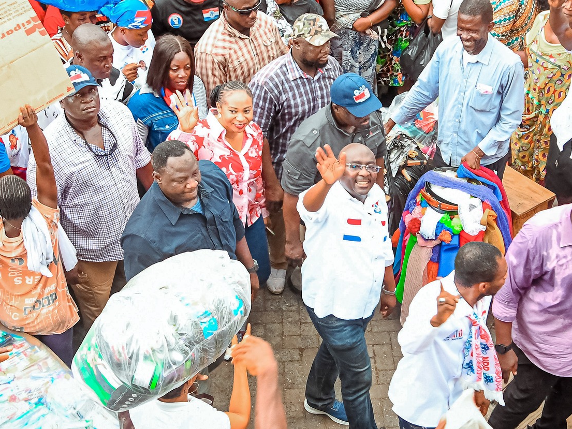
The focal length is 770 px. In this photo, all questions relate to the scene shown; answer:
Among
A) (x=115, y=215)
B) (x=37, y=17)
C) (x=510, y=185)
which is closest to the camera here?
(x=37, y=17)

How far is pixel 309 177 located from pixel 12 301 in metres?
1.90

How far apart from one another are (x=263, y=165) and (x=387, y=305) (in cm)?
138

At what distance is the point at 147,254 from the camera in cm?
427

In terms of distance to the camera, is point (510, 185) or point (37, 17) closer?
point (37, 17)

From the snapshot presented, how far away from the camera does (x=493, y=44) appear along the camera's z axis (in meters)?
5.33

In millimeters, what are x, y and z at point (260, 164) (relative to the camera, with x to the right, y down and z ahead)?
(-174, -337, 5175)

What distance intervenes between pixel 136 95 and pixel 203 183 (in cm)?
123

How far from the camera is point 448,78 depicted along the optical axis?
17.9 feet

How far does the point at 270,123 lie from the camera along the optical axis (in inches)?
216

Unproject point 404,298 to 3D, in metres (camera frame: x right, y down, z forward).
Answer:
(0.75, 0.53, 4.88)

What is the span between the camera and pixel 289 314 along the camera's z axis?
585cm

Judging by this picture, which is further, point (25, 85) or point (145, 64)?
point (145, 64)

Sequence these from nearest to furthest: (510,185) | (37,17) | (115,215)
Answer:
(37,17) < (115,215) < (510,185)

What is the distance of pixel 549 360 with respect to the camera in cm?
432

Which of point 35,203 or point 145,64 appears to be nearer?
point 35,203

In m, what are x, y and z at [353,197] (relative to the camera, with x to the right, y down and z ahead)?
(0.38, -0.09, 4.26)

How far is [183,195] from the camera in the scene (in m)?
4.24

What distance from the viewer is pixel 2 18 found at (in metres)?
3.94

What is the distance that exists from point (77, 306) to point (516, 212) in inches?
125

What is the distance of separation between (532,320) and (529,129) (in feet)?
7.85

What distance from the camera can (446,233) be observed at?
4.56m

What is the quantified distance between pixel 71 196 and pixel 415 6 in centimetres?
353
